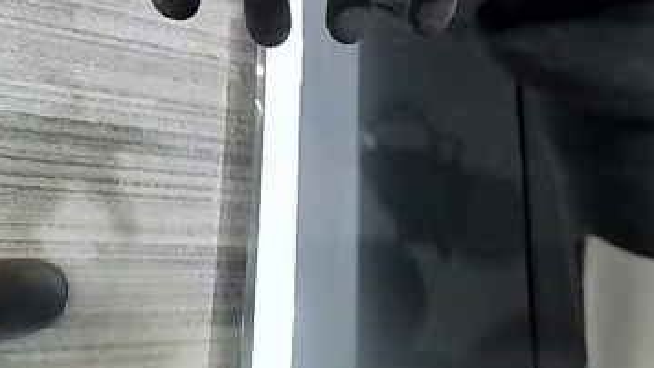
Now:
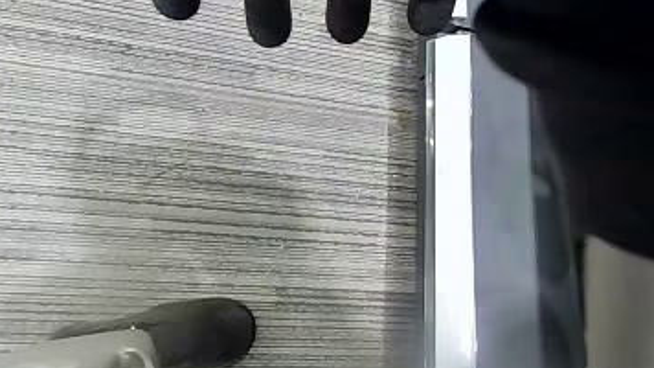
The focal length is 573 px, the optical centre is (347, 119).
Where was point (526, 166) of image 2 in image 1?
[353, 124]
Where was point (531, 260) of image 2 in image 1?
[355, 209]
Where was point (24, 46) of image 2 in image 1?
out of view
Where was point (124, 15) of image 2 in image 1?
out of view
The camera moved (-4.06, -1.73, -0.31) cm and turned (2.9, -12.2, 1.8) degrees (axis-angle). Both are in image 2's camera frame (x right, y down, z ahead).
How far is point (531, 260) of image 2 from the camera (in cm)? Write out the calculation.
Match in image 1: (355, 209)
Lens distortion: small
With the camera's turn undone = (355, 209) rotated by (-2.9, 12.2, -1.8) degrees = (483, 240)
Parallax in x = 483 - 531 = -48 px
Pixels from centre = 483 - 347 = 136 px
Depth = (focal length * move right - pixels from centre * move ahead) / parallax = (573 * (-4.06) - 136 * (-0.31)) / (-48) = (-2326.38 - (-42.16)) / (-48) = -2284.22 / (-48) = 47.6 cm
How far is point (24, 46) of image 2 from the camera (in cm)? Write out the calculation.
Match in image 1: out of view, so can't triangulate
Estimated depth ~ 53.2 cm
